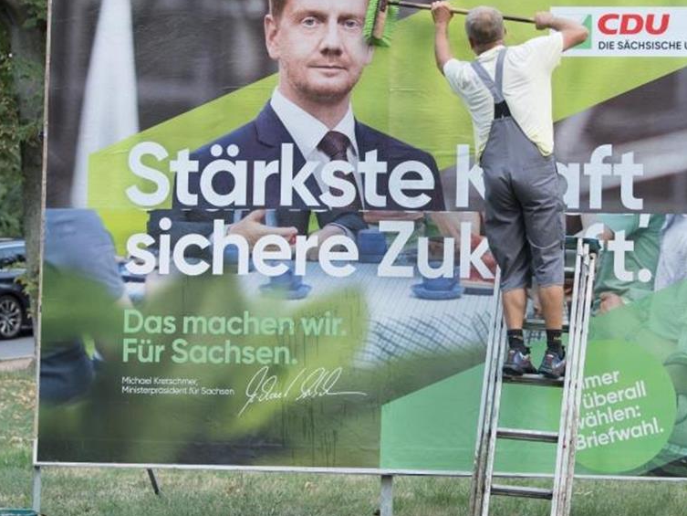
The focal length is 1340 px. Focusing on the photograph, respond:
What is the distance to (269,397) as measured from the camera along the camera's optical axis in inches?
323

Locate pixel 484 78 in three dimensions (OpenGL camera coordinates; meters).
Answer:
(0.80, 1.02, -7.66)

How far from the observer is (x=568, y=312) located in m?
7.88

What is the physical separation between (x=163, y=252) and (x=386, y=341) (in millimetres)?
1466

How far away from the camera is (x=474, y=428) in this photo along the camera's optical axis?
8086mm

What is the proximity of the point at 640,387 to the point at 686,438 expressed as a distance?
0.41m

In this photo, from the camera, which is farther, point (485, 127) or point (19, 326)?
point (19, 326)

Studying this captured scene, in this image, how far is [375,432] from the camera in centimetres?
815

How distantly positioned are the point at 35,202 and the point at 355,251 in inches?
362

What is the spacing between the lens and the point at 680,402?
26.3 feet

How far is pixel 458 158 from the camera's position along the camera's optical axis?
26.4 ft

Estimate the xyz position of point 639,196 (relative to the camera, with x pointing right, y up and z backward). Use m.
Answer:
(1.77, 0.37, -8.01)

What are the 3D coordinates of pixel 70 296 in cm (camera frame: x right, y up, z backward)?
(-168, -24, -829)

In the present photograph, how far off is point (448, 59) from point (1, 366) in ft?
39.9

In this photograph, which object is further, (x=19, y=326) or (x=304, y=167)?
(x=19, y=326)

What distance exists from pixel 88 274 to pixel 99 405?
2.65 ft

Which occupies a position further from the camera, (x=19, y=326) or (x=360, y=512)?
(x=19, y=326)

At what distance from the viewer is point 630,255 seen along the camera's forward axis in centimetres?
802

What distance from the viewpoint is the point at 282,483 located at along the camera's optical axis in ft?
33.3

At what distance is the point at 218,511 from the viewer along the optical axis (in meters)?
8.99

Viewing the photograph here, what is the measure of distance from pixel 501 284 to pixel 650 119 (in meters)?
1.37
